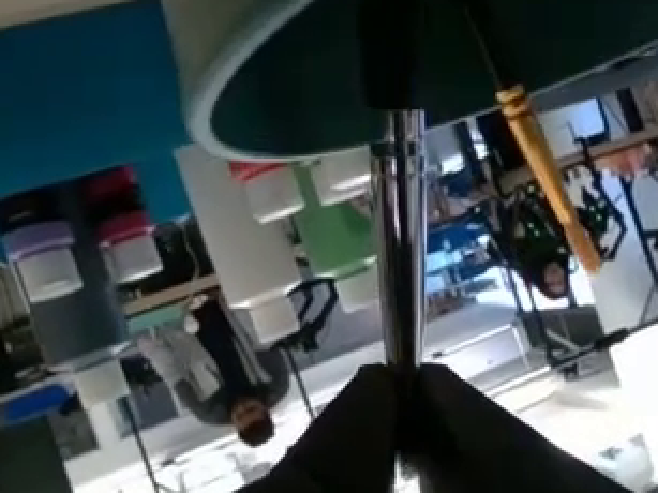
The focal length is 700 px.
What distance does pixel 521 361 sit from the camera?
13.888 feet

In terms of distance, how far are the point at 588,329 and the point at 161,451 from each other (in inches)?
103.08

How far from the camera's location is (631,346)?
13.705 ft

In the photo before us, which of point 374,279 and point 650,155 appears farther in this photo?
point 650,155

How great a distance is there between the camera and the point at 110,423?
3965 millimetres

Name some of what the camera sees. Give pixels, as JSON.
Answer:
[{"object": "thin paintbrush", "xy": [399, 223]}]

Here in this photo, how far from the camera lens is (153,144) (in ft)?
0.962

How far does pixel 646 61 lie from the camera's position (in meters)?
3.308

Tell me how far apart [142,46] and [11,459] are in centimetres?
306.9

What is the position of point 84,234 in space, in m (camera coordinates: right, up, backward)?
(-0.139, 0.006, -0.404)

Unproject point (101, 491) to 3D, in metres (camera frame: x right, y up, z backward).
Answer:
(-1.291, -1.397, -3.933)

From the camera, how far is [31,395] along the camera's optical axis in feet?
10.284

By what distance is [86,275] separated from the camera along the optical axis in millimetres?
398

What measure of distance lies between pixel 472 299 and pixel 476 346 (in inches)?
11.58

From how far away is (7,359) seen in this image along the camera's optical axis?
3150 millimetres

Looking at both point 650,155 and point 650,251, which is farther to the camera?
point 650,251

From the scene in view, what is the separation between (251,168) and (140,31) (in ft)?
0.268

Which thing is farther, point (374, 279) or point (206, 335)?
point (206, 335)
